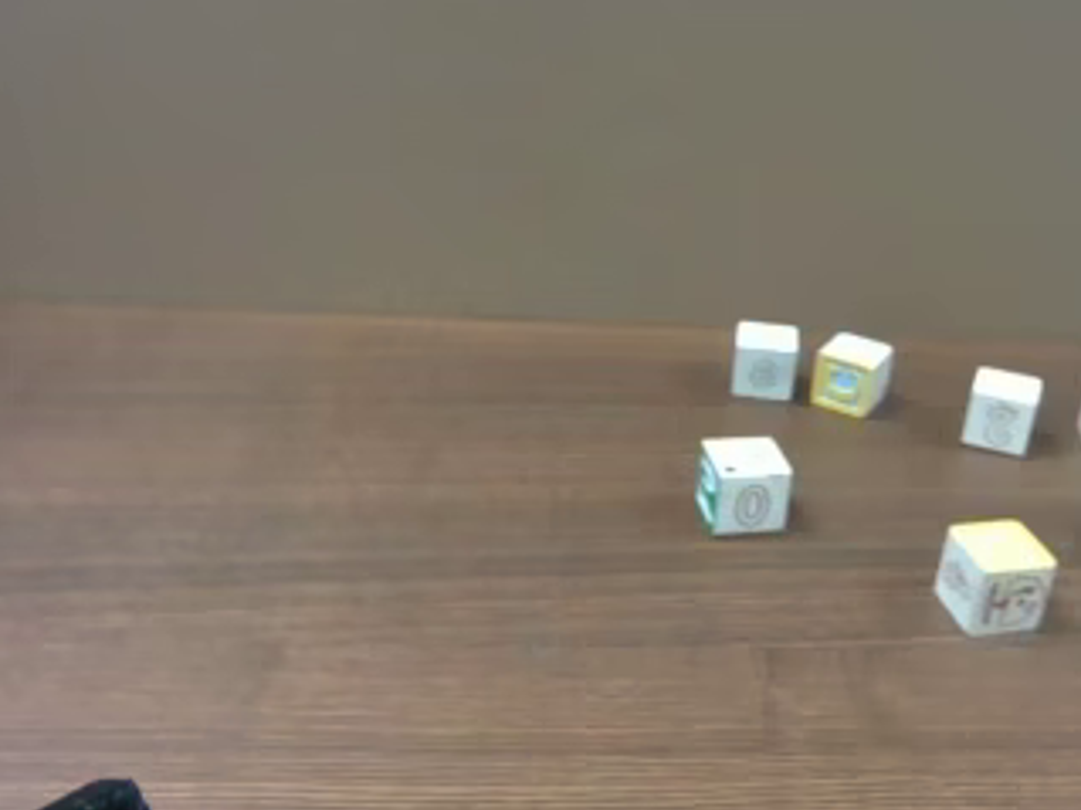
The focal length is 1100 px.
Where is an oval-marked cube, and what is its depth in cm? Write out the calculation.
Position in the image: (1001, 564)
Edge pixels: (936, 577), (1052, 577)
Apparent size = 1052 - 936 = 116 px
Real size ≈ 4.2 cm
Distance = focal length · real size / apparent size = 1100 · 4.2 / 116 = 39.8 cm
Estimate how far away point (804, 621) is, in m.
0.404
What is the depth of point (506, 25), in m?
0.546
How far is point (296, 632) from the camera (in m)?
0.374
